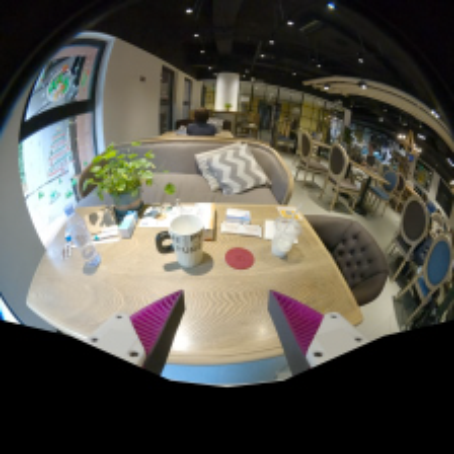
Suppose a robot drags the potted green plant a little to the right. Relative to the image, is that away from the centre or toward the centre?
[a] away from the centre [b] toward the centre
b
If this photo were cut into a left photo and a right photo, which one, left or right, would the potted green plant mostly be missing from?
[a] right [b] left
a
